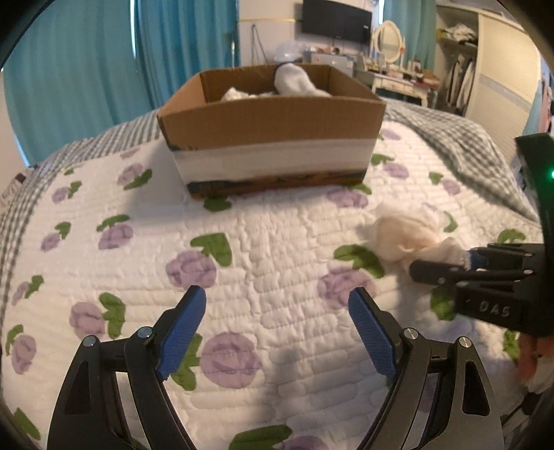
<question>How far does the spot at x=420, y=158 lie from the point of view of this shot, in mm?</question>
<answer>Roughly 276 mm.</answer>
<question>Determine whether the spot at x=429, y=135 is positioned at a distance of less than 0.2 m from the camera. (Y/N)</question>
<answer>N.</answer>
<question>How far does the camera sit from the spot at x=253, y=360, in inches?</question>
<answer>Roughly 4.8 in.</answer>
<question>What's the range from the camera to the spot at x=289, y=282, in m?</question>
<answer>Roughly 0.154 m.</answer>
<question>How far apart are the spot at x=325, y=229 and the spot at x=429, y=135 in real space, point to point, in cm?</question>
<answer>Roughly 36.1 cm.</answer>
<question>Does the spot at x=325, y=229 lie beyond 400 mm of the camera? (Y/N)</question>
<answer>N.</answer>
